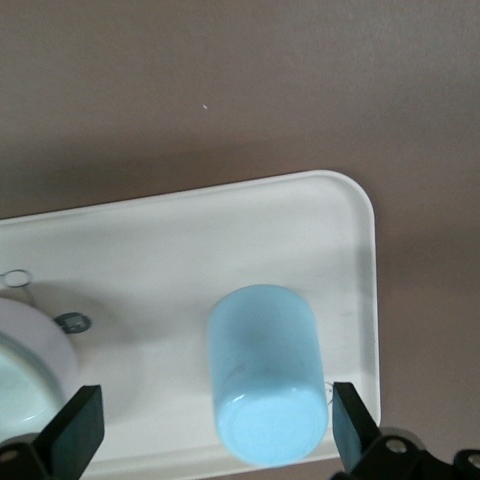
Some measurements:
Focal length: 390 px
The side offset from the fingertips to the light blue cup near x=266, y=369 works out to 0.8 in right.
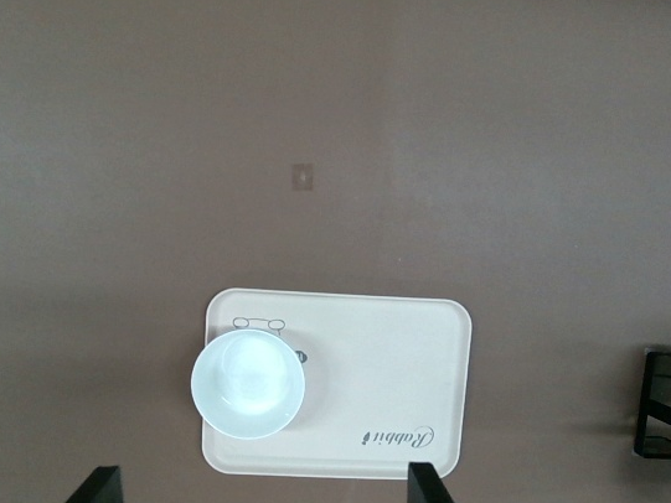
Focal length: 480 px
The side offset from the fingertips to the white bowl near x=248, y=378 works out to 1.8 in left.
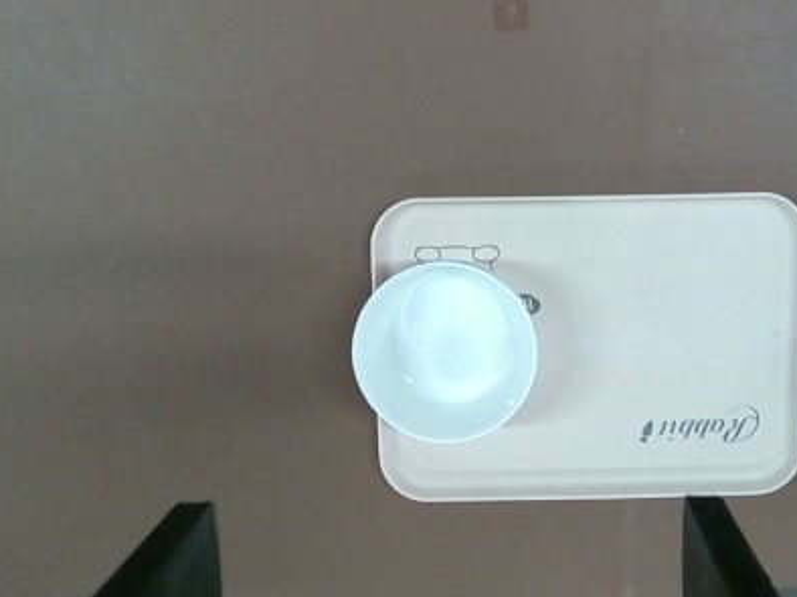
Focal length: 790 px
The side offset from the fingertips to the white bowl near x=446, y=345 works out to 1.2 in left.
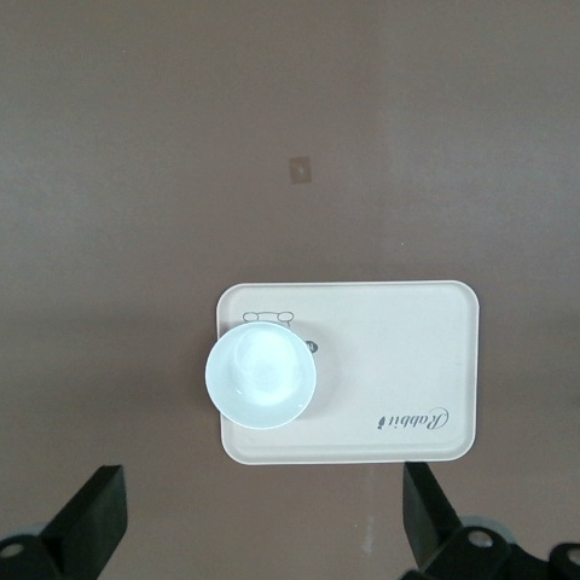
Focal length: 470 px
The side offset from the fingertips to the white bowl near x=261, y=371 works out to 1.2 in left.
